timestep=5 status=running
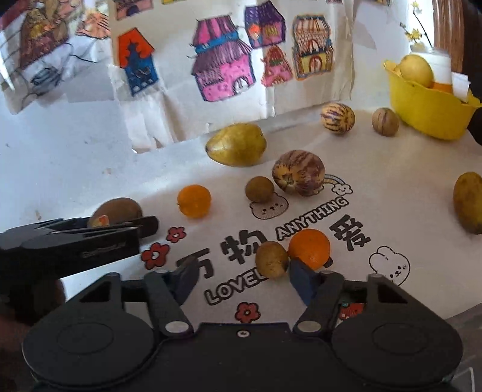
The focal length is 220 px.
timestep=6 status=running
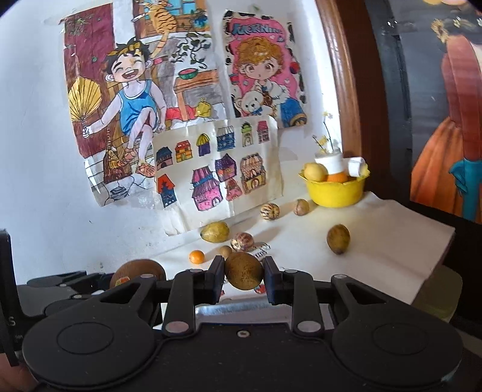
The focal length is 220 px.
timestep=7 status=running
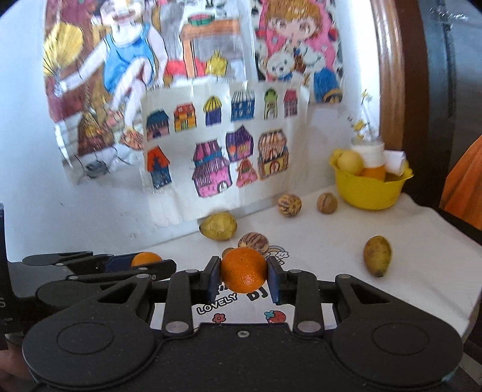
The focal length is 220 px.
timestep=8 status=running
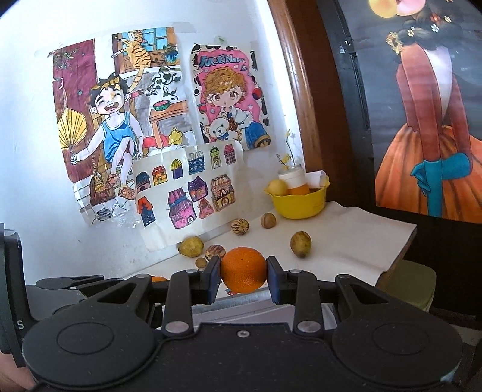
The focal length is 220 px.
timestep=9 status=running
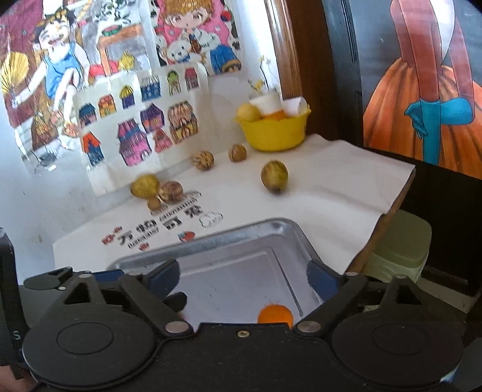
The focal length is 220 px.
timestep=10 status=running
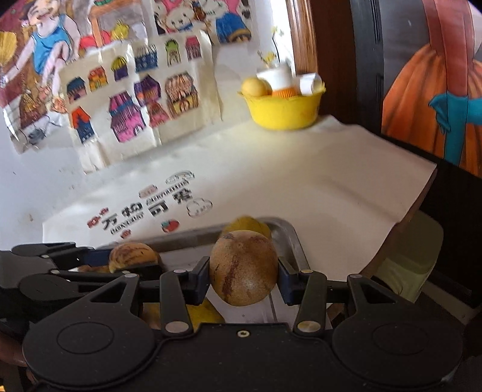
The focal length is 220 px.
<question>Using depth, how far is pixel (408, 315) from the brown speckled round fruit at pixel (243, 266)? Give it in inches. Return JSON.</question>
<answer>{"answer_in": 3.2}</answer>
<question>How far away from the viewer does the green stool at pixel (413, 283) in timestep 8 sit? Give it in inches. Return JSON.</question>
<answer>{"answer_in": 23.4}</answer>
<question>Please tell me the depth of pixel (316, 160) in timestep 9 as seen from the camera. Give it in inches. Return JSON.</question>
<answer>{"answer_in": 20.1}</answer>
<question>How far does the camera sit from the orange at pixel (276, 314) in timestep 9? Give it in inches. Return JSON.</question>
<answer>{"answer_in": 7.5}</answer>
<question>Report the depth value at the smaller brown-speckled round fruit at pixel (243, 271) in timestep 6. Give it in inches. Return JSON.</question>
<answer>{"answer_in": 5.1}</answer>
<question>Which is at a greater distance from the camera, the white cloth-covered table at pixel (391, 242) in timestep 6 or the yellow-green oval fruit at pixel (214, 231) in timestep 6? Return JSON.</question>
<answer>{"answer": "yellow-green oval fruit"}</answer>
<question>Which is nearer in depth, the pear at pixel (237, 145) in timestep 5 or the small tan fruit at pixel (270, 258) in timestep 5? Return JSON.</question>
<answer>{"answer": "small tan fruit"}</answer>
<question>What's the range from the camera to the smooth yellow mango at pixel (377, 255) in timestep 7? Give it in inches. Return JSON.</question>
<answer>{"answer_in": 12.0}</answer>
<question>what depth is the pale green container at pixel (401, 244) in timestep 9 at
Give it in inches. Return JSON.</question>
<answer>{"answer_in": 21.6}</answer>
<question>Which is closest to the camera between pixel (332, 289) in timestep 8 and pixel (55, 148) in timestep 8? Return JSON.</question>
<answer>{"answer": "pixel (332, 289) in timestep 8"}</answer>
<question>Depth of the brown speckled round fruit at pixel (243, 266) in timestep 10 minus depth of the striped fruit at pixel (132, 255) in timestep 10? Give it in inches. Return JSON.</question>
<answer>{"answer_in": -3.3}</answer>
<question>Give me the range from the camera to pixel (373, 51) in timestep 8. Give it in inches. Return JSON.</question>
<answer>{"answer_in": 22.6}</answer>
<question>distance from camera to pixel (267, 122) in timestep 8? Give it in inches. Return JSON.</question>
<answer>{"answer_in": 29.6}</answer>
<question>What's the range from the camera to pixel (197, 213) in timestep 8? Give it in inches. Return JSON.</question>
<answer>{"answer_in": 25.9}</answer>
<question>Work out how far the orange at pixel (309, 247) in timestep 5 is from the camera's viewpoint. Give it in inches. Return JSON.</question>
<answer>{"answer_in": 6.5}</answer>
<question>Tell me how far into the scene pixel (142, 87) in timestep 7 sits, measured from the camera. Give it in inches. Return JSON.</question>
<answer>{"answer_in": 12.4}</answer>
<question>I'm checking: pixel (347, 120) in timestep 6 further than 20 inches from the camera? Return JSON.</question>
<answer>{"answer": true}</answer>
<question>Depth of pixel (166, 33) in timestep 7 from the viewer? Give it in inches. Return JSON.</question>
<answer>{"answer_in": 11.2}</answer>
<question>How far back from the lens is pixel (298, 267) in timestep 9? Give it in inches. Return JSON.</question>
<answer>{"answer_in": 10.4}</answer>
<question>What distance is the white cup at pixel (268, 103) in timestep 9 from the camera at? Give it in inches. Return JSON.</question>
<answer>{"answer_in": 20.7}</answer>
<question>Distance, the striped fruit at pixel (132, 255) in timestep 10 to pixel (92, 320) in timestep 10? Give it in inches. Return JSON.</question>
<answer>{"answer_in": 6.3}</answer>
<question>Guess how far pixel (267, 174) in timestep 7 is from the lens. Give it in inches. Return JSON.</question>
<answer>{"answer_in": 19.2}</answer>
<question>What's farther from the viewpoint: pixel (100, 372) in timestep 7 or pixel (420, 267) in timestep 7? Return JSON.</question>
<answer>{"answer": "pixel (420, 267) in timestep 7"}</answer>
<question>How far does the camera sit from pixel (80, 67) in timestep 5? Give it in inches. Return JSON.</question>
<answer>{"answer_in": 6.6}</answer>
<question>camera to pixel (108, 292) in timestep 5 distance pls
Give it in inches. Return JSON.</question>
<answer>{"answer_in": 2.9}</answer>
